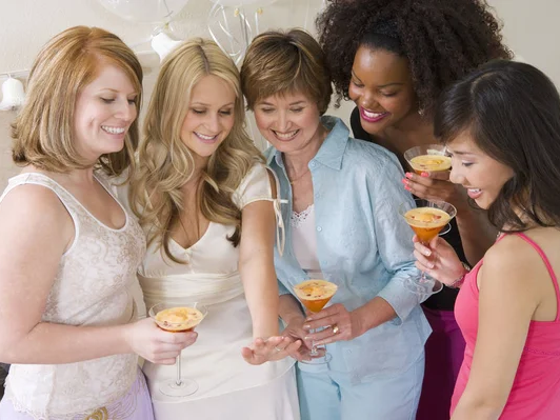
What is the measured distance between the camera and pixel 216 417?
7.68ft

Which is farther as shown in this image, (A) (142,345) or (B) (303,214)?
(B) (303,214)

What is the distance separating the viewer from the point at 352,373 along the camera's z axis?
97.8 inches

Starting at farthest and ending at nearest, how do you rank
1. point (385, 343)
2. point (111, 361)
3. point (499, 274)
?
point (385, 343)
point (111, 361)
point (499, 274)

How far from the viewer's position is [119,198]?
2314 millimetres

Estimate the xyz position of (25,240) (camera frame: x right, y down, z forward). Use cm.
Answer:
(-61, 7, 184)

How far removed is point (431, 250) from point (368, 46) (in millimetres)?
646

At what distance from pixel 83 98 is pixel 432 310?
1453 millimetres

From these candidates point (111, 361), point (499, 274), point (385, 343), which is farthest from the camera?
point (385, 343)

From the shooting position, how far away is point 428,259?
2293 mm

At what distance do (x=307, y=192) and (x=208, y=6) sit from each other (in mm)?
1168

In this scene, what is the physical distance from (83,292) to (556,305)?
116 centimetres

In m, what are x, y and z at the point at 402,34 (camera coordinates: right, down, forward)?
(0.37, -0.53, 2.32)

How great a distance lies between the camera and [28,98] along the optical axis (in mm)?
1961

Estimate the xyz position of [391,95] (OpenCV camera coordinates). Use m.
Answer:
(0.34, -0.35, 2.38)

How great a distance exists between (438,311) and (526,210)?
1.01 metres

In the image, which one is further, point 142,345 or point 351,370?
point 351,370

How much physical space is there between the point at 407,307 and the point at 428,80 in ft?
2.36

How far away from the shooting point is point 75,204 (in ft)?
6.45

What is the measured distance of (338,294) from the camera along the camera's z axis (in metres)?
2.53

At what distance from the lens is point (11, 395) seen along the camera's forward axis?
211 centimetres

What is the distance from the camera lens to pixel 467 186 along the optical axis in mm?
1918
